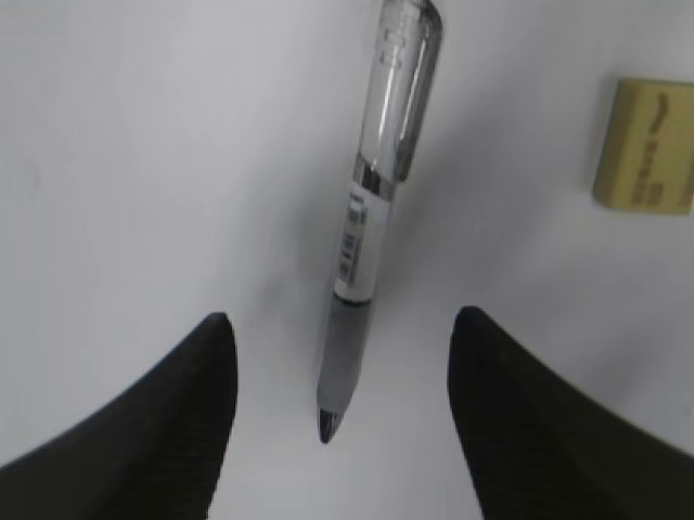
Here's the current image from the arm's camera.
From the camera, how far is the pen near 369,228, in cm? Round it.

14

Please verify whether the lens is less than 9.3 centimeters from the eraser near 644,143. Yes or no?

No

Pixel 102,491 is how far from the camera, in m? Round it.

0.06

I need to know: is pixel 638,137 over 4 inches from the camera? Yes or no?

Yes

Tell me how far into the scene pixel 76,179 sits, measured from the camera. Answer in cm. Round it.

14

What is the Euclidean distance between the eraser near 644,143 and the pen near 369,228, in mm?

70

